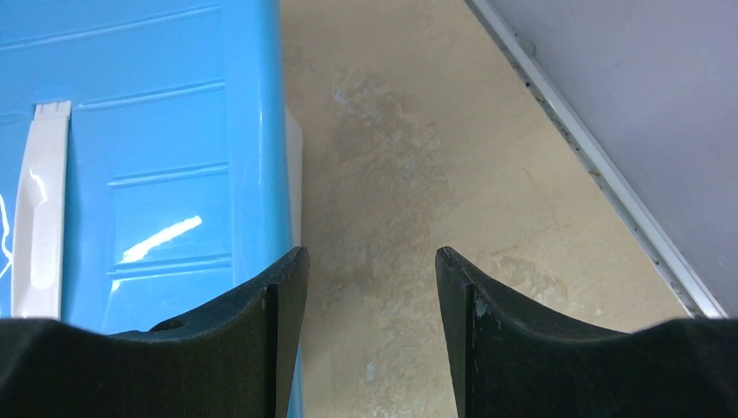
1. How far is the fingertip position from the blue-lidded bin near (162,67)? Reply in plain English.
roughly 16.3cm
